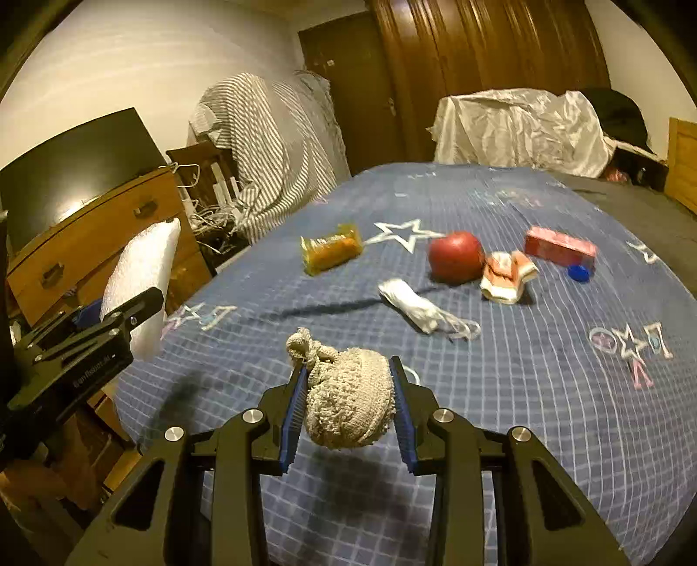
Out of the spot at (511,259) and the spot at (430,429), which is closer in? -> spot at (430,429)
Out of the spot at (232,243) and the spot at (447,364), which is closer in? -> spot at (447,364)
Out of the spot at (428,467) and the spot at (429,73), which is closer in? -> spot at (428,467)
Estimate depth: the spot at (280,172). (in mm) Number only. -> 1304
Quick check: how far is the spot at (511,259) from the spot at (430,429)? (in mm) Number only. -> 330
Say how far the spot at (429,73) is from the spot at (280,172). (in mm) Number only. -> 1418
